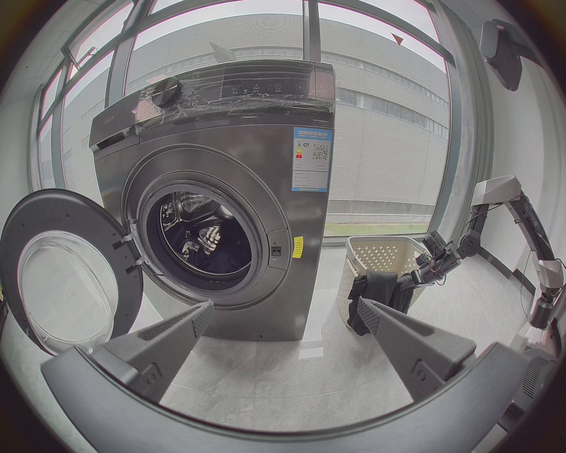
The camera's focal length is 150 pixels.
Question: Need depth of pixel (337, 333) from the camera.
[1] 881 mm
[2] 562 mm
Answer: [2]

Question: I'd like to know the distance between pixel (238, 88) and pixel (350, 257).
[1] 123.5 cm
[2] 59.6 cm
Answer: [2]

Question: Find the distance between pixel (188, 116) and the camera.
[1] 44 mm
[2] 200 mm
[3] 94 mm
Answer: [2]

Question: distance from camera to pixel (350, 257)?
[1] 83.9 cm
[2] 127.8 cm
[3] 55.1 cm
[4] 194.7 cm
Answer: [3]

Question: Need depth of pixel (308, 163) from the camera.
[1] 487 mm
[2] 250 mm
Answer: [2]

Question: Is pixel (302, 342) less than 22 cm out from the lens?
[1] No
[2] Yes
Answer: [1]

